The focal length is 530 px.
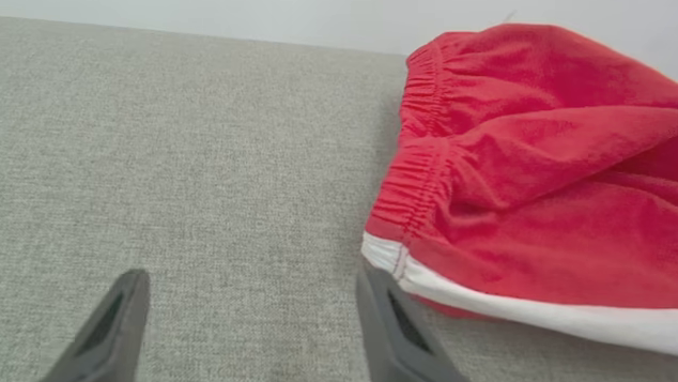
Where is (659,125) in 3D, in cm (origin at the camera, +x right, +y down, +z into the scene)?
(10.8, -2.2, 20.1)

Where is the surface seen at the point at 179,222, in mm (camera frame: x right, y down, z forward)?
(-59, 11, 187)

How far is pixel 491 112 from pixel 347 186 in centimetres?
6.4

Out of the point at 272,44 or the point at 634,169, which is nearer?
the point at 634,169

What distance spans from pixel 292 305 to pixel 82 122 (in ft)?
0.452

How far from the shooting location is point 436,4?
22.53 inches

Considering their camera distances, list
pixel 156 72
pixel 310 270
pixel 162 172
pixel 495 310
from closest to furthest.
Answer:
1. pixel 495 310
2. pixel 310 270
3. pixel 162 172
4. pixel 156 72

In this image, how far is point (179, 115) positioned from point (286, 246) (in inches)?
4.00

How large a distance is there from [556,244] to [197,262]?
11.8 cm

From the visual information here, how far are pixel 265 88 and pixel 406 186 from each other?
153 mm

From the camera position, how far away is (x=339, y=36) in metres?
0.567

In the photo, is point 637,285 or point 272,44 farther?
point 272,44

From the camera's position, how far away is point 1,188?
18.2 centimetres

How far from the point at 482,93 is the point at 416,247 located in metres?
0.104

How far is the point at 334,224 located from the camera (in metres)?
0.203

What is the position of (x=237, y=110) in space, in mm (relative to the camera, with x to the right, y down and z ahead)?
(-51, -40, 262)

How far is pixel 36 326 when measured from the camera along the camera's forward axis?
0.140 meters

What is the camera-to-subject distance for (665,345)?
168 millimetres

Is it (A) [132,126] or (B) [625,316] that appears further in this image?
(A) [132,126]

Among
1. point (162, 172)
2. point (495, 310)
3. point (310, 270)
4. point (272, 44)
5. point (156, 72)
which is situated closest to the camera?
point (495, 310)

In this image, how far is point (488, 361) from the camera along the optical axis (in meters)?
0.170

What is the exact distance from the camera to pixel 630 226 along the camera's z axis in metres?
0.196

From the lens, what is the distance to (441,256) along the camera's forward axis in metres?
0.156
